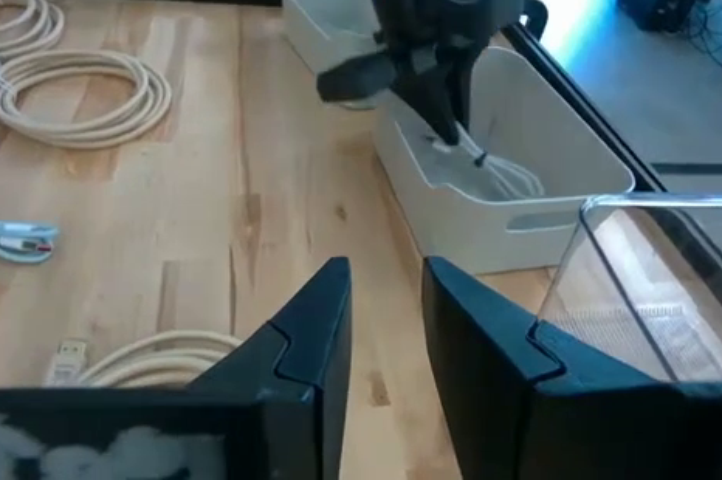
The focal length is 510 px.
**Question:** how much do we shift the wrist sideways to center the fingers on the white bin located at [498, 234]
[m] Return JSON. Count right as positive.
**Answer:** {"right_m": 0.085}

